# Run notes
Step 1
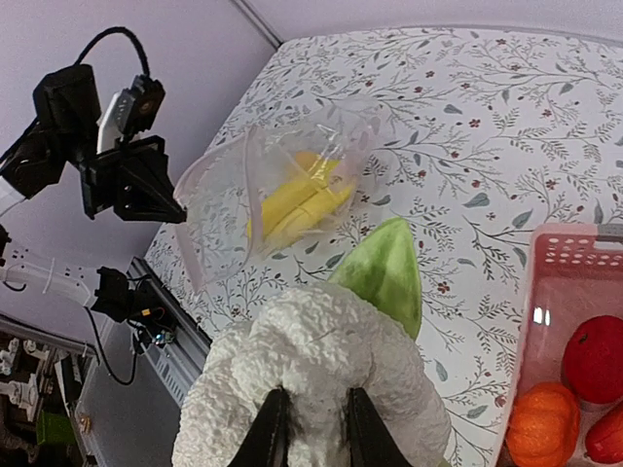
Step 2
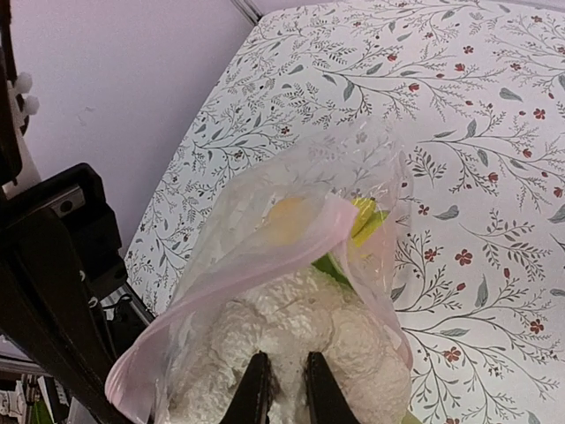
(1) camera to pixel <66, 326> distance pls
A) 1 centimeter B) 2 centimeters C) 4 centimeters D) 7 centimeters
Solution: D
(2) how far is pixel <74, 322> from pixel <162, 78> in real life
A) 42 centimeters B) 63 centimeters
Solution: B
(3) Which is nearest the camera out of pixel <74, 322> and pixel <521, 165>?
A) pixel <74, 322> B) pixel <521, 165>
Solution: A
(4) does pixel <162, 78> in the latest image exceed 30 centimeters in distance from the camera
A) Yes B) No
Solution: A
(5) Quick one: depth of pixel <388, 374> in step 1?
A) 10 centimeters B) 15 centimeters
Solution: A
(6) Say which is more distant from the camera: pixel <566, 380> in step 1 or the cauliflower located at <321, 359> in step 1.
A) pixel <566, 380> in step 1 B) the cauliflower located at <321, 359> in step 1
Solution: A
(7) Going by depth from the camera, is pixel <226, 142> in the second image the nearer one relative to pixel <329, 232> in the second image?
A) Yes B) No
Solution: B
